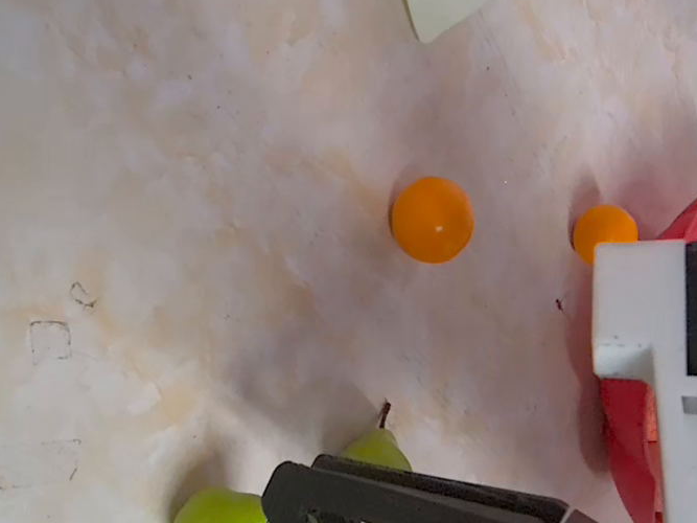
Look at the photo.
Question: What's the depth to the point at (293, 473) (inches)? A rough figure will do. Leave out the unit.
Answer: 8

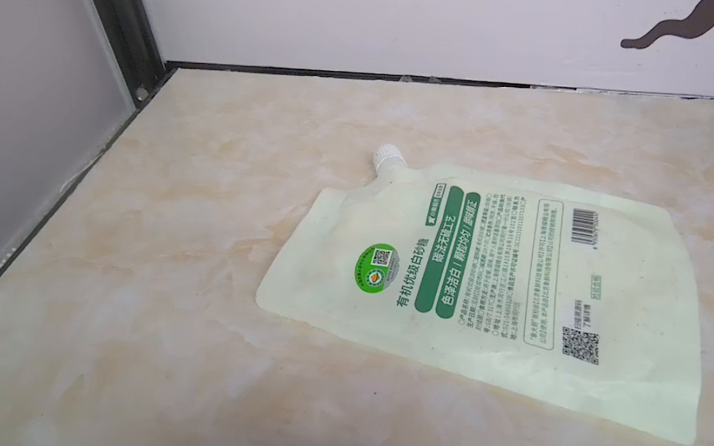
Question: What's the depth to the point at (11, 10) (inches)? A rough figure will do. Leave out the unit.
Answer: 13

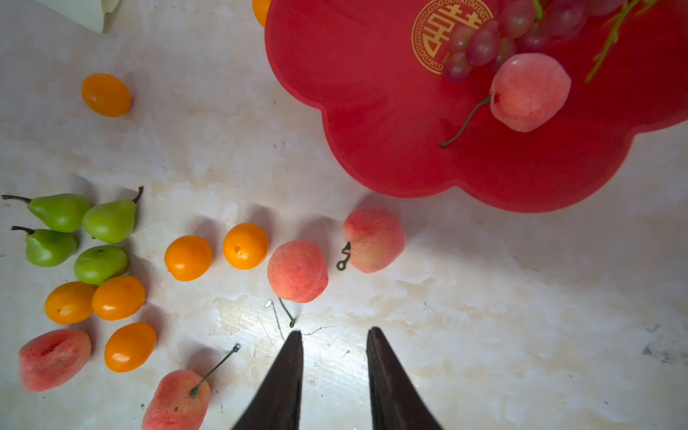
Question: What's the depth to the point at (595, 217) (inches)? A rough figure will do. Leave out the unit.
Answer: 6

